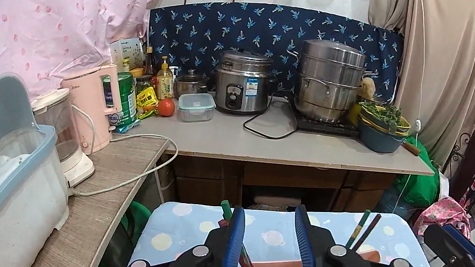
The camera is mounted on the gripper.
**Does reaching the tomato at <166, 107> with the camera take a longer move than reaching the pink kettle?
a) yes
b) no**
a) yes

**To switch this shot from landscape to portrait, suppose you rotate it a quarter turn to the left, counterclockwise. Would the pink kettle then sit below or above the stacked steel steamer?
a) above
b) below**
b) below

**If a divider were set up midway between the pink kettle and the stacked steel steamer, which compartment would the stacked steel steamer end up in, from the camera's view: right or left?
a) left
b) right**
b) right

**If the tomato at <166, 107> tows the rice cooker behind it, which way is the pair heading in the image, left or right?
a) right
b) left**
b) left

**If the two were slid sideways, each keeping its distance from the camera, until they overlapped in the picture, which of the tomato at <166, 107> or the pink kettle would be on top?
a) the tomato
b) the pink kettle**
b) the pink kettle

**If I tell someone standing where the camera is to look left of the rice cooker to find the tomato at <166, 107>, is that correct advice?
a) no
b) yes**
b) yes

